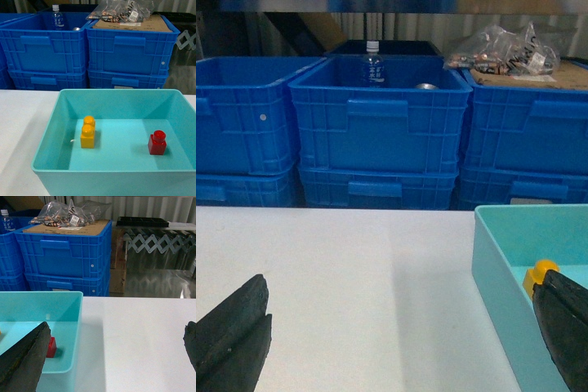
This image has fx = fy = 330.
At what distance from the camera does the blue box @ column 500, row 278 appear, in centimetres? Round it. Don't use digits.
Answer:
Thirty-six centimetres
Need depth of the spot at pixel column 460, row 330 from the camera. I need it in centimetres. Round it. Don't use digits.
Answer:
Thirty-eight centimetres
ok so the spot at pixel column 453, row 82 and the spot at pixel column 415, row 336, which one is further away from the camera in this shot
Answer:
The spot at pixel column 453, row 82
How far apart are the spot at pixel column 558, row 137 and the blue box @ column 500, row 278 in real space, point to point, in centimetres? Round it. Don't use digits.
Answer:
Thirty-eight centimetres
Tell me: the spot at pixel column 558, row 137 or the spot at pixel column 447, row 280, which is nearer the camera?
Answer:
The spot at pixel column 447, row 280
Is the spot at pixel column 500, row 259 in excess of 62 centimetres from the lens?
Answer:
No
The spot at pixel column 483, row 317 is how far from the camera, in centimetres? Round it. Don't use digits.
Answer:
Forty centimetres
